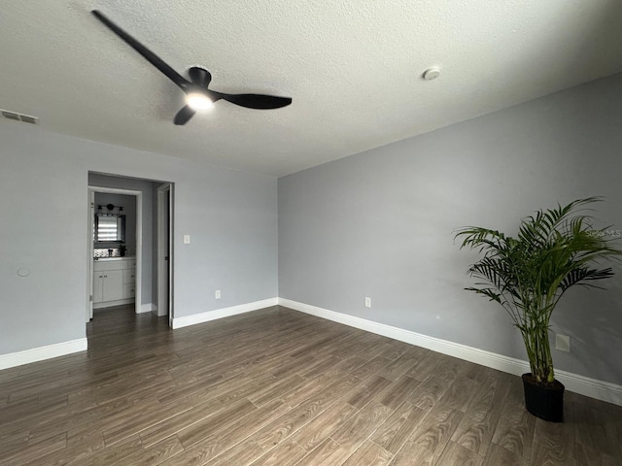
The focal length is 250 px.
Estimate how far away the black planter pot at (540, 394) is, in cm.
170.7
